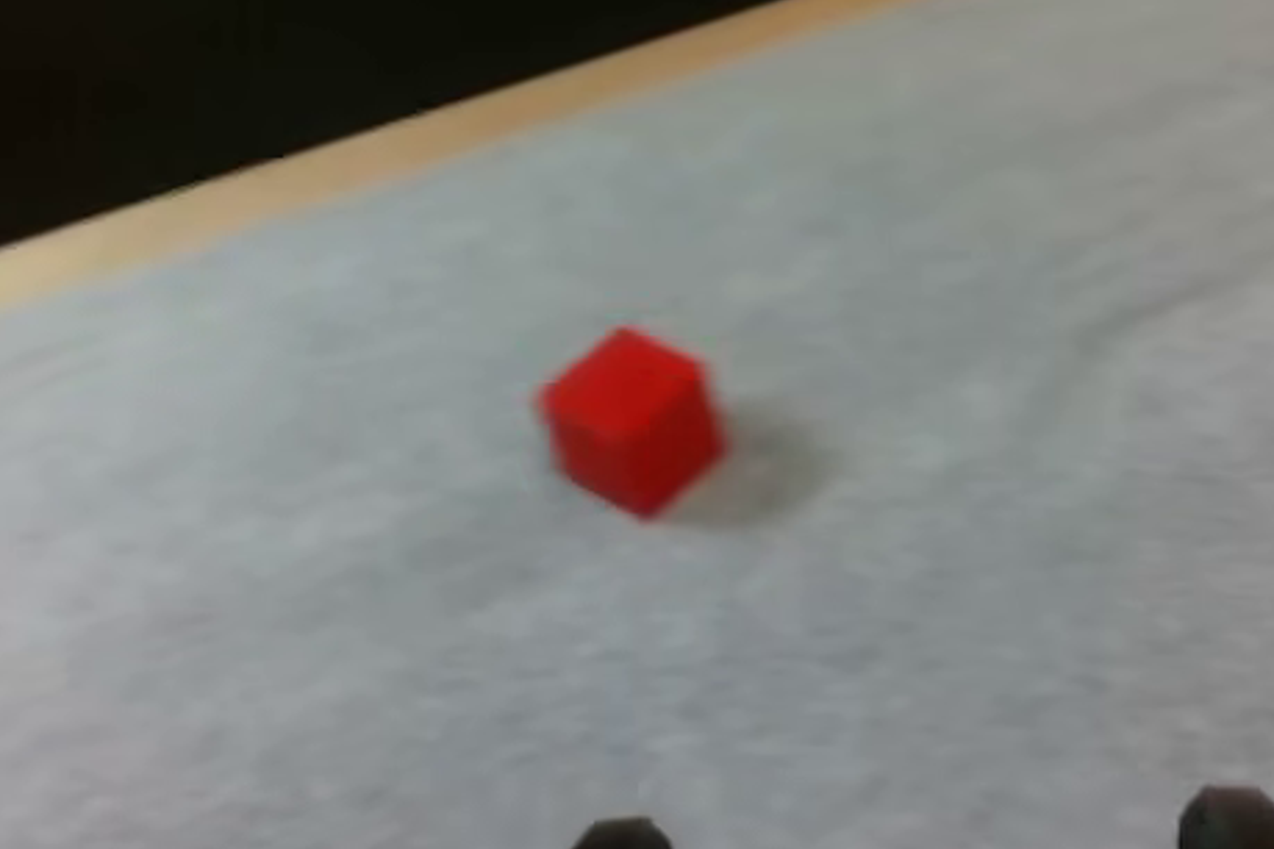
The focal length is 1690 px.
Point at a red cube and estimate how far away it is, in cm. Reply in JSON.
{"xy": [628, 414], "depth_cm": 50.7}
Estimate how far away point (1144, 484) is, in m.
0.501
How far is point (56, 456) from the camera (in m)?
0.600
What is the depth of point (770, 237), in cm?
61.8
